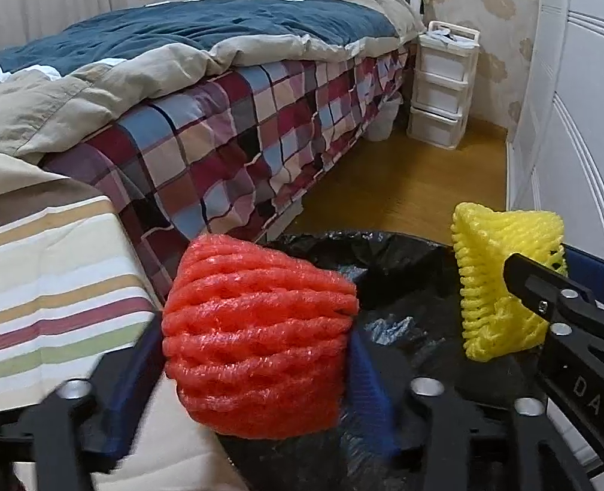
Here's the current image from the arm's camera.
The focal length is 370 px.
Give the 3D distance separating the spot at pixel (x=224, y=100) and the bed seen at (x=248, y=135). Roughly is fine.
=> 9 cm
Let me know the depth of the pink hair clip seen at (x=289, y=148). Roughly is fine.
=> pink hair clip not found
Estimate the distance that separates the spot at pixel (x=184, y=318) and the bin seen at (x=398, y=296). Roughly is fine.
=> 28 cm
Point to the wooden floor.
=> (x=416, y=182)
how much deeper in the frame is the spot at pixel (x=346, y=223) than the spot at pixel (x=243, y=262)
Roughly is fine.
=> 114 cm
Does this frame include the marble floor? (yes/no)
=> no
